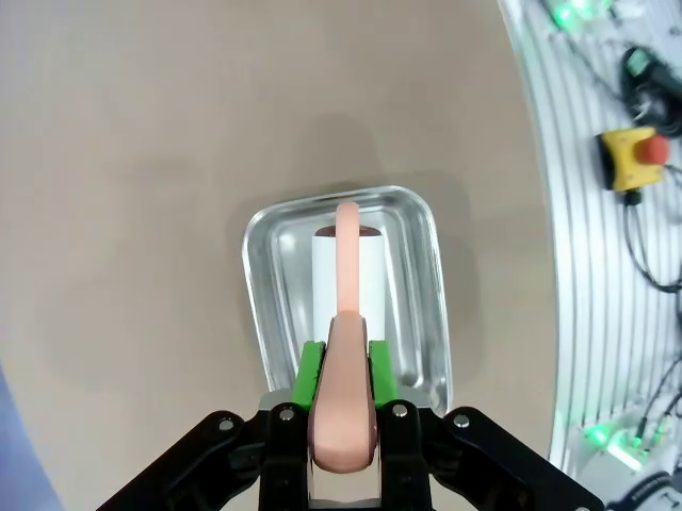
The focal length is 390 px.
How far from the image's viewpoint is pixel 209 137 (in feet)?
0.971

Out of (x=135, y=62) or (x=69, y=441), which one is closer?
(x=135, y=62)

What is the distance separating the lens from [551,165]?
0.450m

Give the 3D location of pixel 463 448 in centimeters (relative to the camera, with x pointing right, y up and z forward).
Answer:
(3.4, -5.2, 9.6)

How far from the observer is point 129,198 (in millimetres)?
301

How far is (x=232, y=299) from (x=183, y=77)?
7.77 inches

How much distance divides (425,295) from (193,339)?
198mm

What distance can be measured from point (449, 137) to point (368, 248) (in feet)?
0.465

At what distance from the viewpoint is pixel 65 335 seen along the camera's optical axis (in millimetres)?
314

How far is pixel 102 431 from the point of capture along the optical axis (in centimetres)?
32.5

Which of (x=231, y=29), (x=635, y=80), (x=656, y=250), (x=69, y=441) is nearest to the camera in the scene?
(x=231, y=29)

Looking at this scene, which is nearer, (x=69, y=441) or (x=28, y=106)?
(x=28, y=106)

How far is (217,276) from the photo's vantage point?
308 mm

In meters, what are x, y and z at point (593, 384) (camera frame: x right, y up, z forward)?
(0.384, -0.188, 0.480)

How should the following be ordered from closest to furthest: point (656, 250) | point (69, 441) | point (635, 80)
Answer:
point (69, 441)
point (635, 80)
point (656, 250)

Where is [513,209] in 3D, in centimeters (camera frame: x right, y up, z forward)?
(14.5, 4.4, 30.2)

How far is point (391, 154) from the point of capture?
0.977 ft

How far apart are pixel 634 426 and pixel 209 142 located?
2.366 feet

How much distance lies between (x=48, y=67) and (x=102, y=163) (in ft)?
0.482

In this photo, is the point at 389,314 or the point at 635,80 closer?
the point at 389,314

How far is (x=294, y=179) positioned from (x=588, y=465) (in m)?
0.622

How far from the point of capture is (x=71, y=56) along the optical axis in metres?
0.285

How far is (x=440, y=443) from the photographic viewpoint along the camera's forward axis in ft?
0.330
